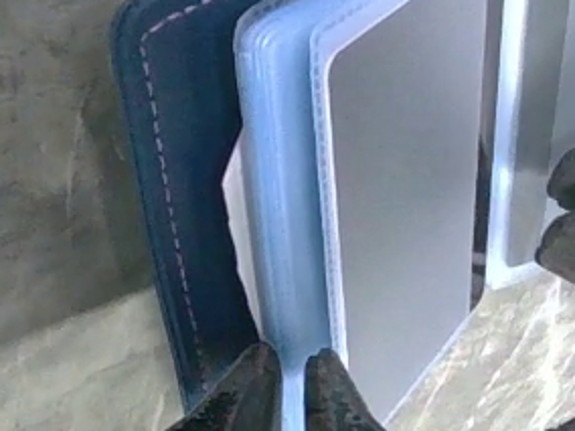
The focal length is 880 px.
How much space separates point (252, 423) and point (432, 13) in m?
0.07

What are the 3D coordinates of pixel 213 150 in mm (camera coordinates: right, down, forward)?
(-10, -9, 124)

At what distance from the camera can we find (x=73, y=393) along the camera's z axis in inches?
6.37

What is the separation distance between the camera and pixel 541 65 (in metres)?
0.17

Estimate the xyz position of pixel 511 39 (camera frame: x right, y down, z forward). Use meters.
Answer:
(0.042, -0.033, 0.164)

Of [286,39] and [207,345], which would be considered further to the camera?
[207,345]

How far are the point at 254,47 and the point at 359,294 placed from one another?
1.94 inches

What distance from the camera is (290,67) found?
0.381ft

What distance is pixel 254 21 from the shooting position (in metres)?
0.12

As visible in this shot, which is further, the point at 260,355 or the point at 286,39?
the point at 260,355

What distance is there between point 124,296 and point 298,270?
0.128 ft

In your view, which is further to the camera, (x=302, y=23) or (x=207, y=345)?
(x=207, y=345)

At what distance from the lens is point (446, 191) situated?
161 millimetres

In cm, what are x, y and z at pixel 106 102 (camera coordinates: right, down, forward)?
(-2.8, -1.7, 13.7)

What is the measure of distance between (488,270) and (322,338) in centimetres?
6.3

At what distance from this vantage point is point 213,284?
136mm

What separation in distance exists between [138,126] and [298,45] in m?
0.02

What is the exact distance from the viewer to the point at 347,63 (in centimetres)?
12.1

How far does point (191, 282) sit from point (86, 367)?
0.04m

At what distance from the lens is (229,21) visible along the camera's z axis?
11.7cm

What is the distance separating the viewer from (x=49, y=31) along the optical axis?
0.13 metres
